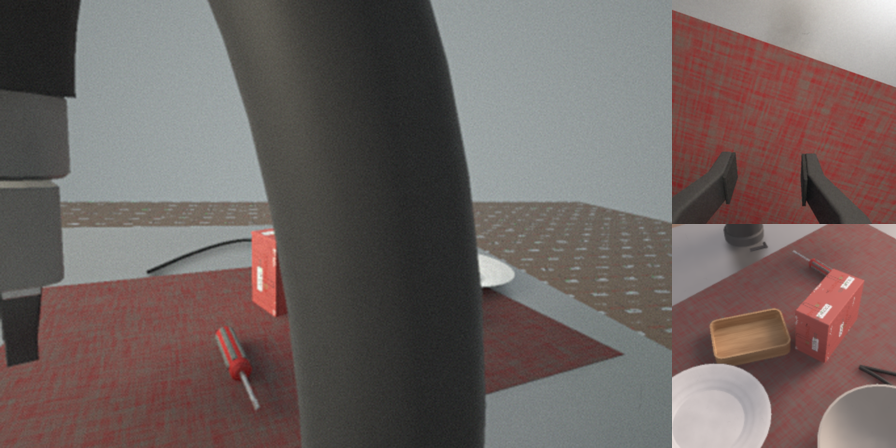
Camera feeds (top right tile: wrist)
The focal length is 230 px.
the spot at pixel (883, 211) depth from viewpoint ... 207 mm
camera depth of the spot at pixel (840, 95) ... 168 mm
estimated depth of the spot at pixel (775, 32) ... 155 mm
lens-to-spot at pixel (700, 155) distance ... 191 mm
